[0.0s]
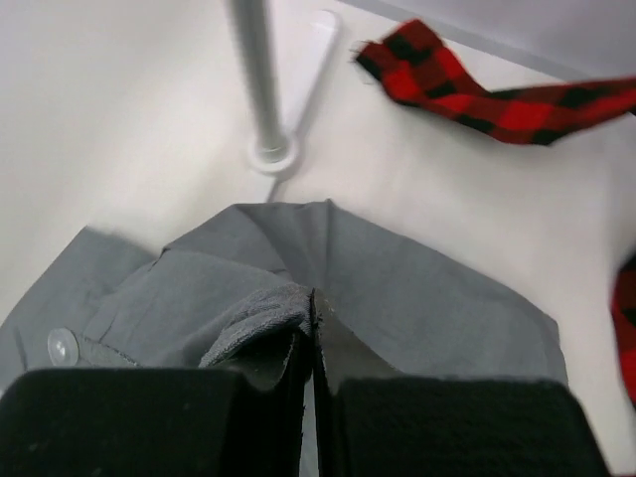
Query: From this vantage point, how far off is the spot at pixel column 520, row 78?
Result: 46.5 cm
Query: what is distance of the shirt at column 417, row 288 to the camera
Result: 37.4 cm
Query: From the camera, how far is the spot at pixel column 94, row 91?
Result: 45.2 cm
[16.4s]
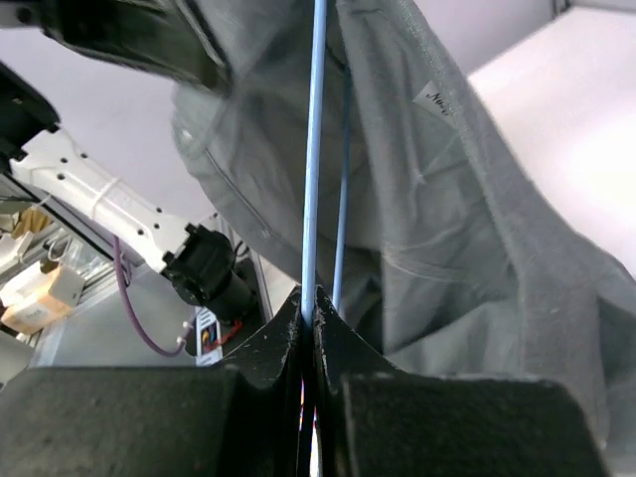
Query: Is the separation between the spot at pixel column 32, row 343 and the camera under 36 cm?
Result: no
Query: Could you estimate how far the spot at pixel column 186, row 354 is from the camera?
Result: 57.6 cm
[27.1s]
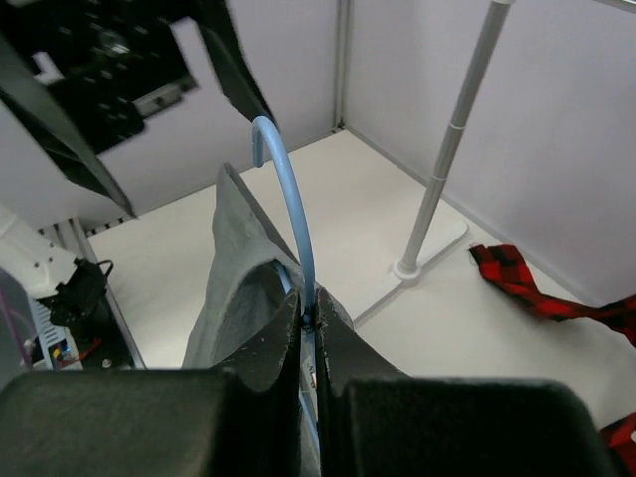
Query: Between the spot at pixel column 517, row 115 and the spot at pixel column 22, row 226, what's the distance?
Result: 80.5 cm
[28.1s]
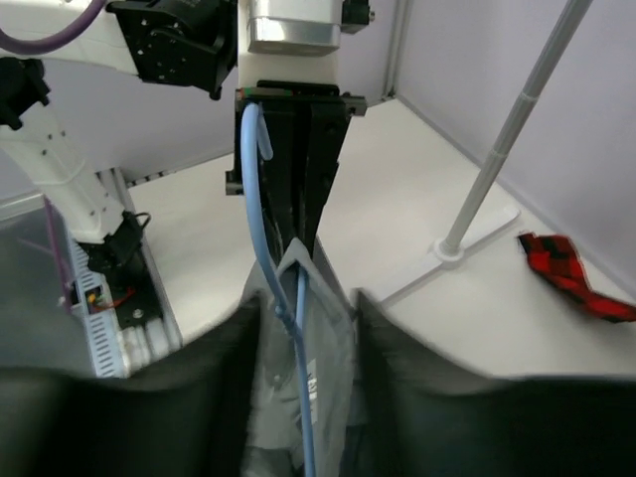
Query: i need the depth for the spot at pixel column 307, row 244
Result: 25.0 cm
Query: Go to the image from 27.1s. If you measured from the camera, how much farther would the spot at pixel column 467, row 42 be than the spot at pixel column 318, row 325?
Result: 61.2 cm
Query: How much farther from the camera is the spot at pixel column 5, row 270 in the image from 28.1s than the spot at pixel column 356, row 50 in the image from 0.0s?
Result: 22.0 cm
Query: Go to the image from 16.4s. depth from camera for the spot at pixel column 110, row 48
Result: 15.8 cm
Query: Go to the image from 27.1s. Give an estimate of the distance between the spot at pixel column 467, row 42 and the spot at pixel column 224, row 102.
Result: 52.8 cm
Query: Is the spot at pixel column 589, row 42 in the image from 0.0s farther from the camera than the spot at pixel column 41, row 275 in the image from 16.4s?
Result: no
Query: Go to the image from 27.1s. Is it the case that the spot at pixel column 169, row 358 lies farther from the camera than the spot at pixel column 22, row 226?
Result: yes
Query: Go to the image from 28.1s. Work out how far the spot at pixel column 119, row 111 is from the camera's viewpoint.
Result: 77.1 cm
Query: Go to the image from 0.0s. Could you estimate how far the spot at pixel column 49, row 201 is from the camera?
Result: 41.8 cm
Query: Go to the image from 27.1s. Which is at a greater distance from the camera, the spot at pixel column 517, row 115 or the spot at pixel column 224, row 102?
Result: the spot at pixel column 224, row 102
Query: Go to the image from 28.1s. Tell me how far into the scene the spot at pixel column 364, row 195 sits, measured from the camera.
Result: 81.2 cm
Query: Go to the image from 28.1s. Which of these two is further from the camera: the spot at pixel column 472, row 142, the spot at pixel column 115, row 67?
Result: the spot at pixel column 472, row 142
